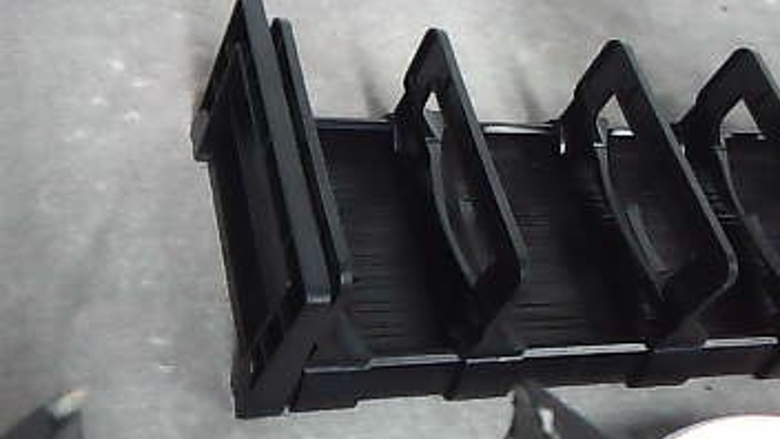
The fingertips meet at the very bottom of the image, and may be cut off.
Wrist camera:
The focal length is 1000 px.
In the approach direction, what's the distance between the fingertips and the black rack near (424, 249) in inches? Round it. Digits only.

10

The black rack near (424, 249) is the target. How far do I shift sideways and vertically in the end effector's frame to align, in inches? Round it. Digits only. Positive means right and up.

[2, -4]

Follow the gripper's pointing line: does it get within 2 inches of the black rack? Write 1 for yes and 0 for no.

0

